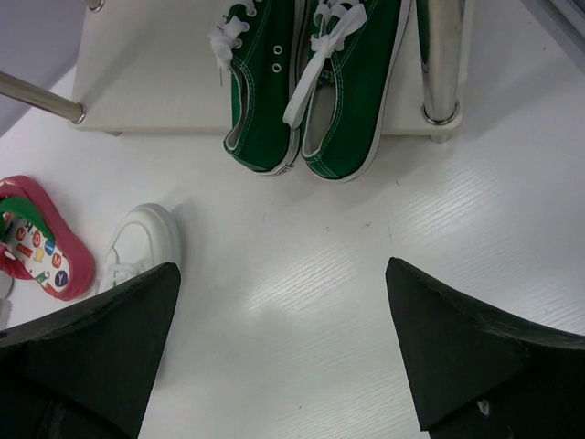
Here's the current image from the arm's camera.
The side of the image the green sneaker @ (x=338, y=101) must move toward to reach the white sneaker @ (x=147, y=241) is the left.
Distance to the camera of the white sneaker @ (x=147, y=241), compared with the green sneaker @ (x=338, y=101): farther.
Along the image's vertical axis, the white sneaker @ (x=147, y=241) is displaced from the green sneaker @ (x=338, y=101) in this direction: down.
